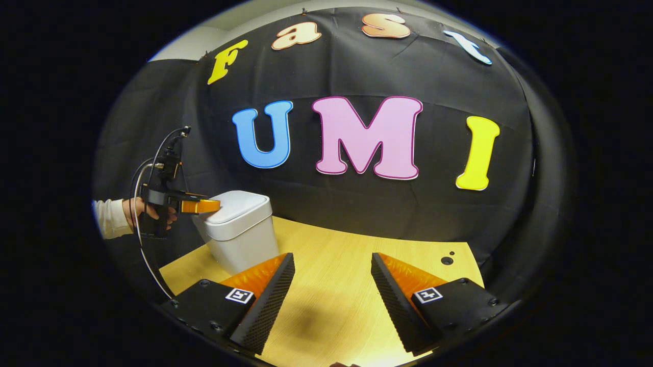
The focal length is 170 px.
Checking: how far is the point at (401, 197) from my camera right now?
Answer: Roughly 0.577 meters.
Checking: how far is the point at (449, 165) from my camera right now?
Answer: Roughly 0.455 meters.
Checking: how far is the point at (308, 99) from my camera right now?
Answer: Roughly 0.521 meters.
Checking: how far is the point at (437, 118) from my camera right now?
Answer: Roughly 0.403 meters.
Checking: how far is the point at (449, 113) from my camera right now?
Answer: Roughly 0.378 meters.
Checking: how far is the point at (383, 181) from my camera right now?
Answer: Roughly 0.570 meters.
